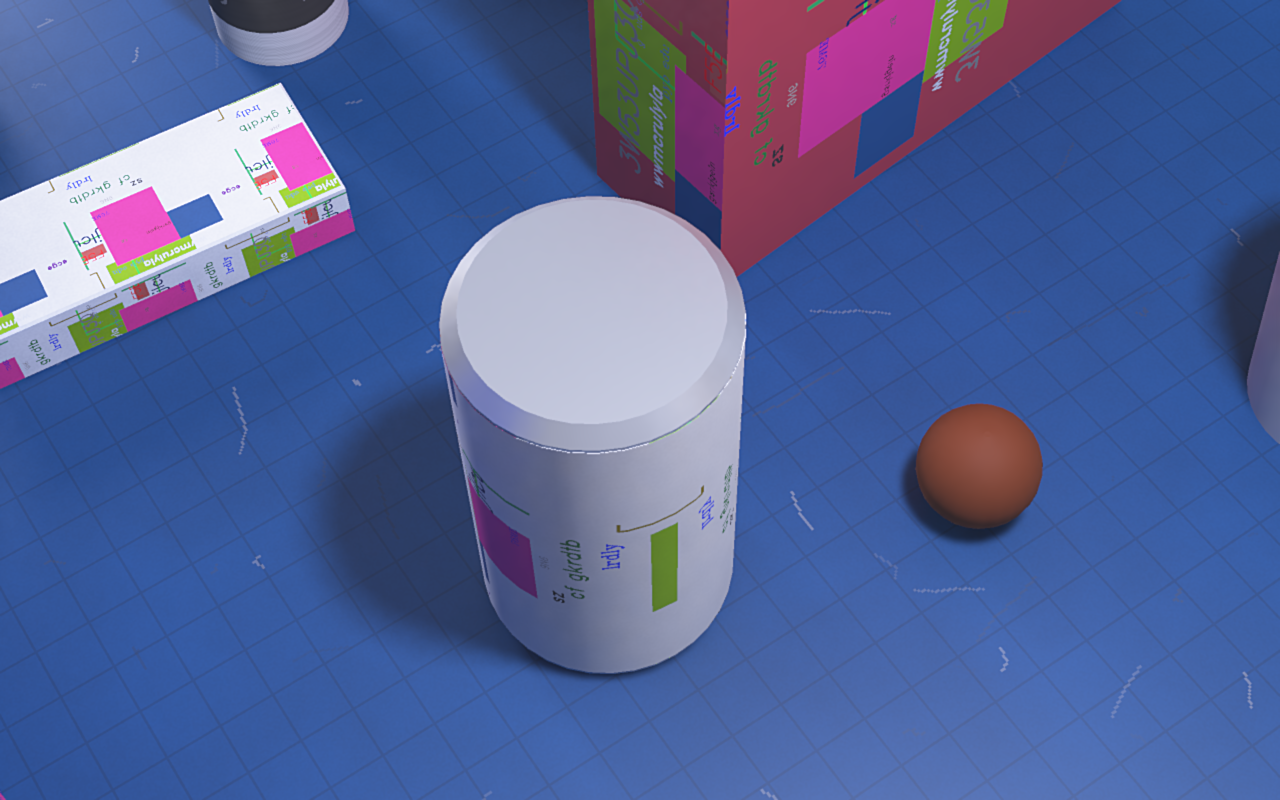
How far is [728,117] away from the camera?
0.502m

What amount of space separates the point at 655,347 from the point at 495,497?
5.6cm

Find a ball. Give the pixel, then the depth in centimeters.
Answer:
[979,466], 50.0 centimeters

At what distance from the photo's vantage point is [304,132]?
0.572 meters

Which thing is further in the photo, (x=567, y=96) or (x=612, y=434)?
(x=567, y=96)

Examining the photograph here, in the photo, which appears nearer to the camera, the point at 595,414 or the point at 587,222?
the point at 595,414

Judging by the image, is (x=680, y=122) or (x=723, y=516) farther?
(x=680, y=122)

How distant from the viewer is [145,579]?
52.1 cm

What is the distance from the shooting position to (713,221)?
1.781ft

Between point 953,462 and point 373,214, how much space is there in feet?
0.635

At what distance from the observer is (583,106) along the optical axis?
1.983ft

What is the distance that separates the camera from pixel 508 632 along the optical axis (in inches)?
20.13

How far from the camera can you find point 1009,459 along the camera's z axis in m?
0.501

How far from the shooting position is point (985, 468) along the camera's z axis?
500mm

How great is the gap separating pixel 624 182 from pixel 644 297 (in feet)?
0.536

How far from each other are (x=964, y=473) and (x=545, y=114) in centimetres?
18.6

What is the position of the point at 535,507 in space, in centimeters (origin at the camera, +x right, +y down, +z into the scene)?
(-2.3, 2.4, 43.0)

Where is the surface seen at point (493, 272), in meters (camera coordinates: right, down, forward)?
(-0.032, -0.028, 0.422)
